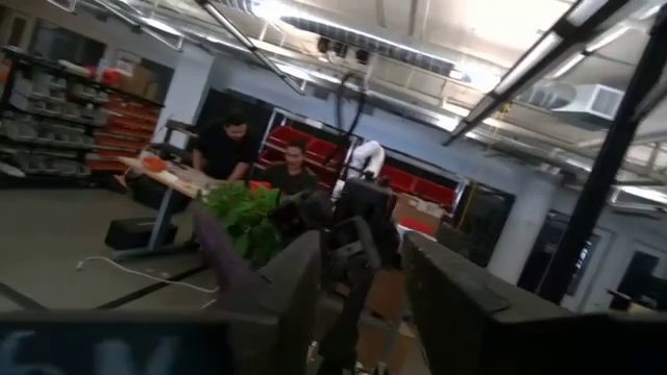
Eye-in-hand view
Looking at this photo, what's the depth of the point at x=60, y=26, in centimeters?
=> 426.8 cm
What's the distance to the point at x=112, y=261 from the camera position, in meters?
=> 2.704 m
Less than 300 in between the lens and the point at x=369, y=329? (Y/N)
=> Y
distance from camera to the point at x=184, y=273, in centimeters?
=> 301.1 cm
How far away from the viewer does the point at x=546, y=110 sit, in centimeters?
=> 364.0 cm
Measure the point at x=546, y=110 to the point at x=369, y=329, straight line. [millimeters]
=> 2991 mm
